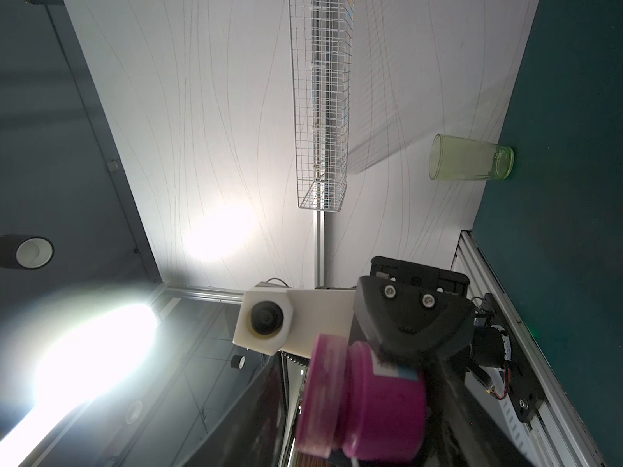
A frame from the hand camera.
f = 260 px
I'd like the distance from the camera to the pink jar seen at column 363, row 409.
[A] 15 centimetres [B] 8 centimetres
B
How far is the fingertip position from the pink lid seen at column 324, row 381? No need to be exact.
2 centimetres
